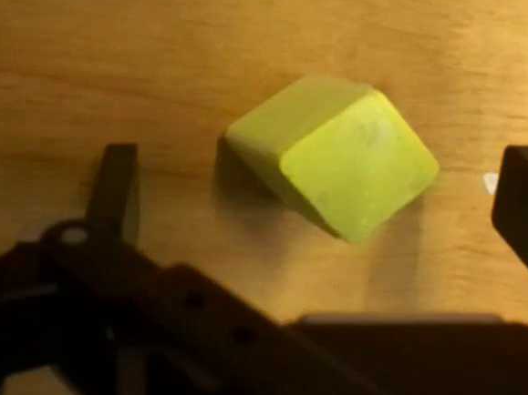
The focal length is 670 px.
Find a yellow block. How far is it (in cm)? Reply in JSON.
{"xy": [337, 160], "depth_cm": 13.9}
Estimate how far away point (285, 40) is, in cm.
16.2
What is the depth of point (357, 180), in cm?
14.1
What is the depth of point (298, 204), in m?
0.149
